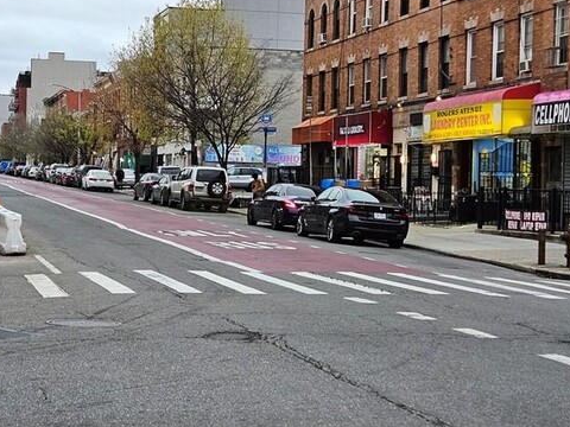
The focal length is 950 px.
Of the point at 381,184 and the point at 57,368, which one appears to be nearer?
the point at 57,368

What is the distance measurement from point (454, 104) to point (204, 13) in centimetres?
2048

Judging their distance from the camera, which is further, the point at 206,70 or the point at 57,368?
the point at 206,70

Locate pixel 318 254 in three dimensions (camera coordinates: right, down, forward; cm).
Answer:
(74, 90, 2127)

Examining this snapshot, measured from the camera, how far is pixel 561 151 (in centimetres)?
2935

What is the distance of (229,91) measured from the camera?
157ft

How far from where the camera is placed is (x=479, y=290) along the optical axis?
50.4ft

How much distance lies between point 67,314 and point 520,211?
63.2ft

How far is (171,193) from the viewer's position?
42450 mm

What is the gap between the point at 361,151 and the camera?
43256 millimetres

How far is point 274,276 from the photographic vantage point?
1613 cm

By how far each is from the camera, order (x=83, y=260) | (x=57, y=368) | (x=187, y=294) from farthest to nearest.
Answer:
1. (x=83, y=260)
2. (x=187, y=294)
3. (x=57, y=368)

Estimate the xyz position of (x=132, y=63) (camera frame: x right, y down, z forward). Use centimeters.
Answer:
(-914, -900, 5647)

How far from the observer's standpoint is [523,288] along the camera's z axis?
16.1 m

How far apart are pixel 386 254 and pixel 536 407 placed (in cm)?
1567

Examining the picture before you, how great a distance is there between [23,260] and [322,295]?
24.2ft

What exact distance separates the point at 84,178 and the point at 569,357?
55.3 metres

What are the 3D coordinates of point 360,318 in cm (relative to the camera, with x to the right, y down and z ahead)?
(88, 123, 1133)

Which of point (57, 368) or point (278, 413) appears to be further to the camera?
point (57, 368)

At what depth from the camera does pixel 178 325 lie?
10.5m

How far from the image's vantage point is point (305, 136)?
47393 millimetres

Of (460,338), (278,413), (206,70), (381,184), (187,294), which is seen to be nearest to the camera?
(278,413)

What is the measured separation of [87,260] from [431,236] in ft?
41.3
